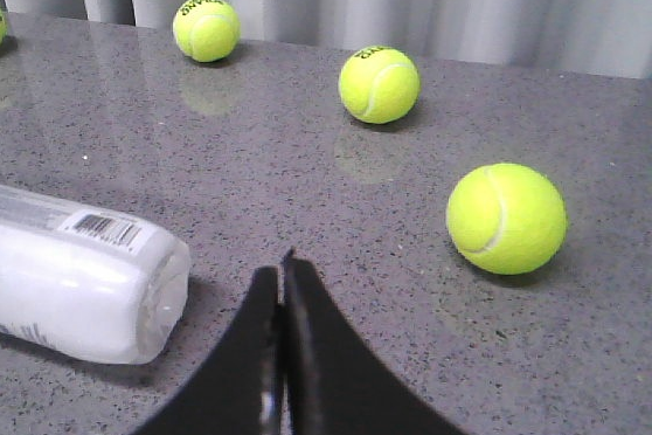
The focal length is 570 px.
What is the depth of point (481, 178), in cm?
34.0
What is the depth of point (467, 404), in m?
0.278
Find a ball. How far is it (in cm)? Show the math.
Location: (507, 221)
Opposite edges: (507, 163), (507, 274)
Size in the image = 274 - 163 = 111 px
True size ≈ 6.5 cm
Depth = focal length · true size / size in the image = 570 · 6.5 / 111 = 33.4 cm
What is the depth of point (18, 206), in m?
0.297
